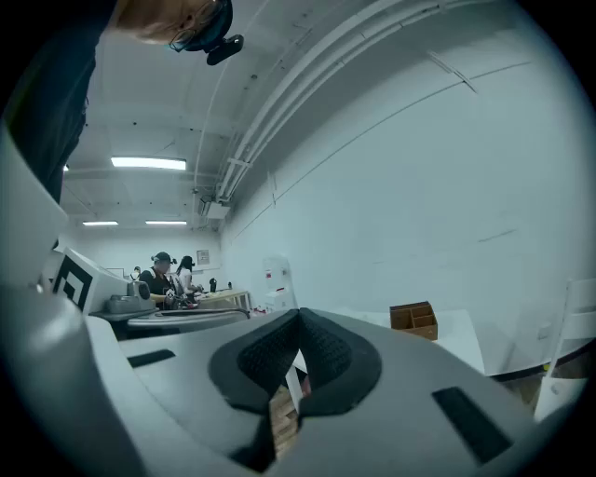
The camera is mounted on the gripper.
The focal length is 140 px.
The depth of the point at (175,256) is 3.94m.
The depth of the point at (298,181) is 1.63m.
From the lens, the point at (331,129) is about 1.22m away.
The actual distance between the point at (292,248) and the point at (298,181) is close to 0.83m.
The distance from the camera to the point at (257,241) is 2.51m.
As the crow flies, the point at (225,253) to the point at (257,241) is 2.66m.
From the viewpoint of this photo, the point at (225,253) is 4.47m away.
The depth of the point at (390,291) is 0.89m.
